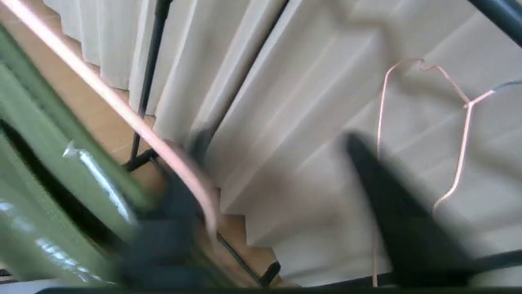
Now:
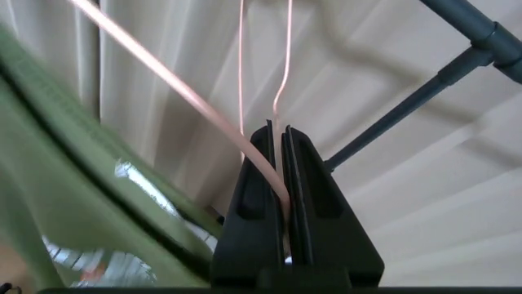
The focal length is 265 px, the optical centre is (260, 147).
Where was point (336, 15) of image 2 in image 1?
[479, 116]
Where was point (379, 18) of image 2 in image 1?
out of view
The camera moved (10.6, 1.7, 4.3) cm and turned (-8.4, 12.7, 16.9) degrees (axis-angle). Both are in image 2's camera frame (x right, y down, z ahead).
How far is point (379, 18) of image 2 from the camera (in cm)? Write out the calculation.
Match in image 1: out of view, so can't triangulate
Estimated depth ≈ 46.8 cm
